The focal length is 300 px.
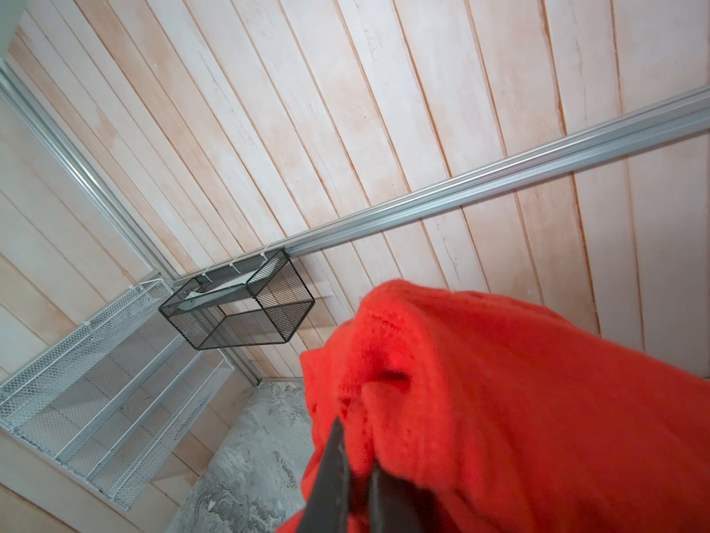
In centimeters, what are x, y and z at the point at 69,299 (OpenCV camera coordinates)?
(-64.5, 6.9, 67.2)

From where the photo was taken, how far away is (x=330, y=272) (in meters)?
0.631

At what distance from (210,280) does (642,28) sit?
31.87 inches

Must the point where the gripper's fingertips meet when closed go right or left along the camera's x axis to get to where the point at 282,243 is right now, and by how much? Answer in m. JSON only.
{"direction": "left", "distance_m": 0.143}

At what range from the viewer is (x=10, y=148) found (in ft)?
2.105

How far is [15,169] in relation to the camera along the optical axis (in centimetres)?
64.2

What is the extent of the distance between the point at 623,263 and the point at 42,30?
1.088 metres

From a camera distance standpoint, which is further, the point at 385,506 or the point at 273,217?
the point at 273,217

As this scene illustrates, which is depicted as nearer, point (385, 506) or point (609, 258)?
point (385, 506)

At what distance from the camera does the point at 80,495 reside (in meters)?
0.634

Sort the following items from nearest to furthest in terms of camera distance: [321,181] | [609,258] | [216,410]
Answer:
[609,258] → [321,181] → [216,410]

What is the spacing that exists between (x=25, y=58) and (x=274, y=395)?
0.937 metres

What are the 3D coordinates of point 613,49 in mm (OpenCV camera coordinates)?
(271, -213, 306)

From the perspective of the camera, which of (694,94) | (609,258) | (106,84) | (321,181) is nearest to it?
(694,94)

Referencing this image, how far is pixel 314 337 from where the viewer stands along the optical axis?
769 millimetres

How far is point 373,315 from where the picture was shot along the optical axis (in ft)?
0.268

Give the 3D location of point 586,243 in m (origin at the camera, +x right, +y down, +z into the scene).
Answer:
(0.323, -0.031, 0.411)

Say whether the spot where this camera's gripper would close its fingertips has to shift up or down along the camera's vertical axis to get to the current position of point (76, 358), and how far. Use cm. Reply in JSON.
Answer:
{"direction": "down", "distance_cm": 11.6}

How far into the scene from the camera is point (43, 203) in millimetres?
668

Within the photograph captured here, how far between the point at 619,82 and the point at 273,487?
82.9 cm

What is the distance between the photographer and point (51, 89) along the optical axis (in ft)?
2.162

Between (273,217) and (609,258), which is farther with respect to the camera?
(273,217)

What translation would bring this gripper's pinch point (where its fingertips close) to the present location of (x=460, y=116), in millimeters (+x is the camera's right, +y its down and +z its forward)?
(140, -236, 295)

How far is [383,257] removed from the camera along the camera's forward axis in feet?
1.830

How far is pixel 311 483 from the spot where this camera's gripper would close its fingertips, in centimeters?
8.4

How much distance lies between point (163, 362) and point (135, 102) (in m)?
0.578

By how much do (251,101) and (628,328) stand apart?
0.681 meters
